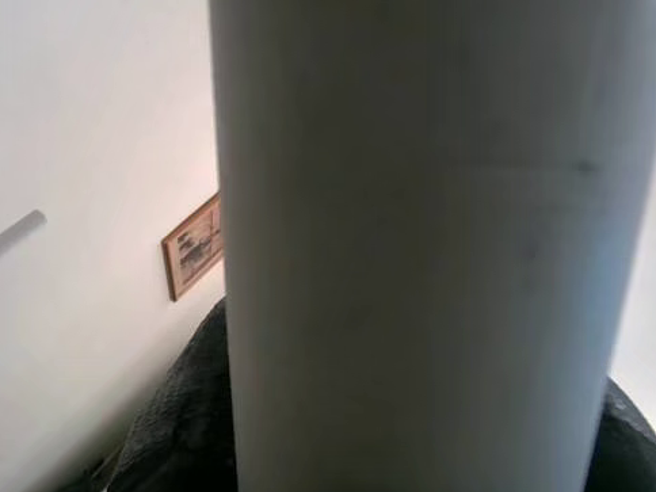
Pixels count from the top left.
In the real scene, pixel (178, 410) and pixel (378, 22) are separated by 4.7 cm, point to point.
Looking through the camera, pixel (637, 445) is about 6.4 cm away.
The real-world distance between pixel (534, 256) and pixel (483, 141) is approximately 1.3 cm.
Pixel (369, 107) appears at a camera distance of 5.2 cm.
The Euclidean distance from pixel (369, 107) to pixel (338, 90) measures 0.3 cm.
